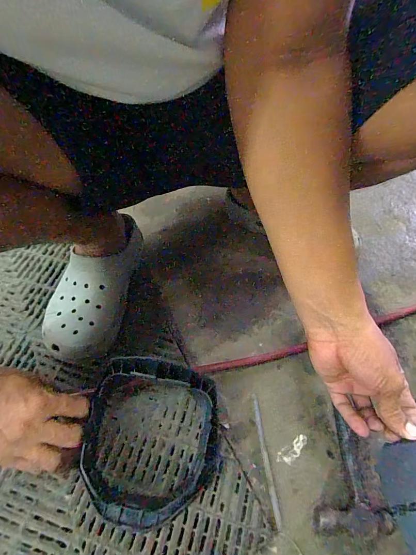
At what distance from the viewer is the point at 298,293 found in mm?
308

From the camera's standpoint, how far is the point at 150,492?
14.90 inches

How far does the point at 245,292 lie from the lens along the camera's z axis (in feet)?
1.86

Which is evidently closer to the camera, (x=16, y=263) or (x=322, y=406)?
(x=322, y=406)

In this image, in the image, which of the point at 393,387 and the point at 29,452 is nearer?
the point at 393,387

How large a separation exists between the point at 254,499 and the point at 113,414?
211mm

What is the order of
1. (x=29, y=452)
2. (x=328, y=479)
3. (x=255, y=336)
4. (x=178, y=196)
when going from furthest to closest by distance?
(x=178, y=196) → (x=255, y=336) → (x=328, y=479) → (x=29, y=452)

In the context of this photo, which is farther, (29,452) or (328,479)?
(328,479)

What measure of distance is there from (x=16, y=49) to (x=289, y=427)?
0.48 metres

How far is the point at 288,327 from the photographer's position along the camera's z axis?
52.0cm

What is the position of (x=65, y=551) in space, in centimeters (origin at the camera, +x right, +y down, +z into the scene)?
(-16.2, 31.0, 34.8)

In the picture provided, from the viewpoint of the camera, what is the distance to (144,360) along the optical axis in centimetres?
46.6

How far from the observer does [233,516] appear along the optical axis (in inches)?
14.25

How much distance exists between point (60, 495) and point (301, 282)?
1.270 ft

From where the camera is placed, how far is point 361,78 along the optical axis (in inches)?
9.65

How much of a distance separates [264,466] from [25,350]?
39.5cm

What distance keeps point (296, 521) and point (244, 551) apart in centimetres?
7.1

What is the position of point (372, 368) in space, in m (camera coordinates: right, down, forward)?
(0.152, 0.084, 0.283)

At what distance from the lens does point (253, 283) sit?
1.885ft

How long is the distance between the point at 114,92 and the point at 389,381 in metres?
0.34

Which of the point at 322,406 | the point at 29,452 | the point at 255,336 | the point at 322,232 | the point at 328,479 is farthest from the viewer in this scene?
the point at 255,336

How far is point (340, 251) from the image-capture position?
0.938 ft

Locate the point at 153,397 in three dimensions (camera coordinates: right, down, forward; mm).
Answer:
(-79, 173, 441)
